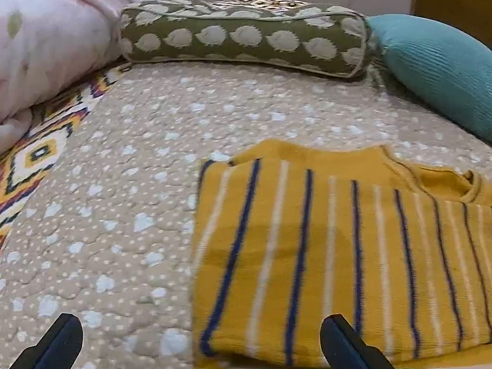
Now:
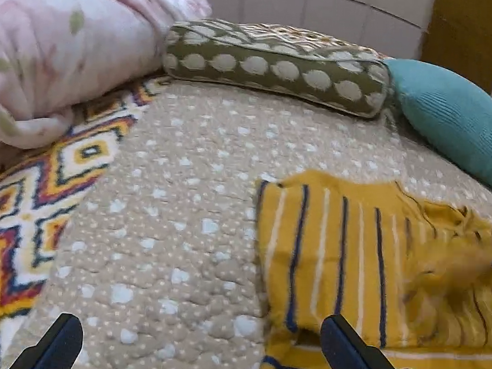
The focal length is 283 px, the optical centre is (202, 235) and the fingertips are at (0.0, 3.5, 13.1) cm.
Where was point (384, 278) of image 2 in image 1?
[361, 270]
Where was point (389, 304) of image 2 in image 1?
[368, 302]
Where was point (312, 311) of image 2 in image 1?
[252, 323]
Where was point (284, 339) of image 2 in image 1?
[210, 362]
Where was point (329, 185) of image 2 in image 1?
[291, 156]
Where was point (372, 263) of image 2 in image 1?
[346, 252]
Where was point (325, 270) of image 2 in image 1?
[275, 268]
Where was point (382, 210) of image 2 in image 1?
[361, 183]
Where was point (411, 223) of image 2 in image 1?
[401, 195]
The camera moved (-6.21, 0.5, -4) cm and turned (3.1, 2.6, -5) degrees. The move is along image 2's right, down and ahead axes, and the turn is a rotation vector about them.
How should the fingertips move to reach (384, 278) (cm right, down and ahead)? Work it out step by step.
In image 1: (361, 270)
Lens distortion: too large to triangulate
Depth by eye ~ 20.3 cm
Right of the camera ~ 15.5 cm
Down from the camera ~ 3.6 cm
Offset = (right, down, depth) - fingertips = (15.5, 3.6, 20.3) - (0.0, 3.5, 13.1) = (15.5, 0.1, 7.2) cm
Would the fingertips close on that exact spot? no
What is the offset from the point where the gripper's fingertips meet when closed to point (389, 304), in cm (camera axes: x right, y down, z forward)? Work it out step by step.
In image 1: (368, 302)
Lens distortion: too large to triangulate
Depth by eye ~ 18.8 cm
Right of the camera ~ 15.1 cm
Down from the camera ~ 5.6 cm
Offset = (right, down, depth) - fingertips = (15.1, 5.6, 18.8) - (0.0, 3.5, 13.1) = (15.1, 2.1, 5.7) cm
Would the fingertips close on that exact spot? no
